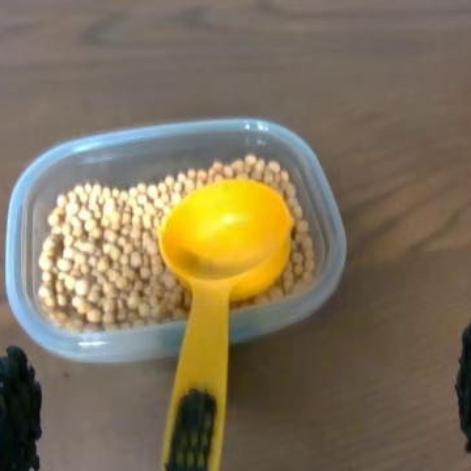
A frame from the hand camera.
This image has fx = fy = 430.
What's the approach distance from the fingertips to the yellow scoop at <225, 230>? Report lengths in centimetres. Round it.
14 centimetres forward.
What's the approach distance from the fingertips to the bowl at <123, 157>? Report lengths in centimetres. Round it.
16 centimetres forward.
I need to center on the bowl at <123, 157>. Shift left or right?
The answer is left.
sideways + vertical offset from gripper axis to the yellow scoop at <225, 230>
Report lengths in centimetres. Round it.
Move 1 centimetre left and 2 centimetres down.
